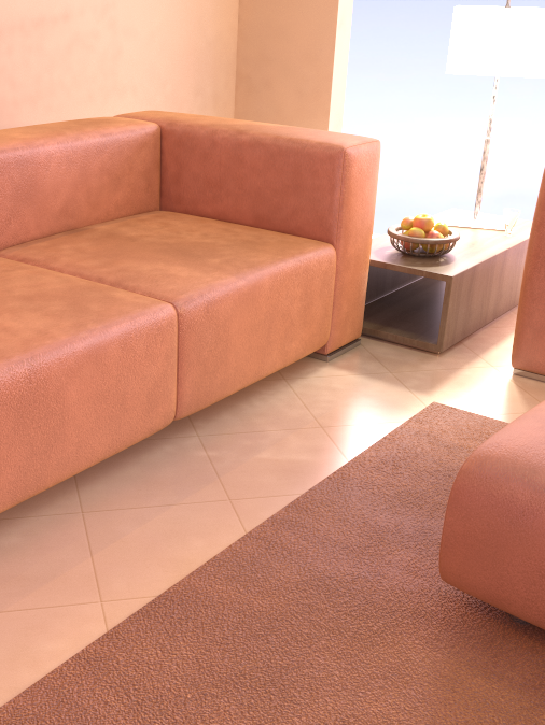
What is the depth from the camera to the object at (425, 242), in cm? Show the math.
Edges: (387, 234), (457, 240)
Physical size across the line of sight ≈ 23.4 cm
Size in pixels = √((457 - 387)² + (240 - 234)²) = 70 px
Focal length ≈ 960 px
Distance = focal length × physical size / size in pixels = 960 × 23.4 / 70 = 320.9 cm
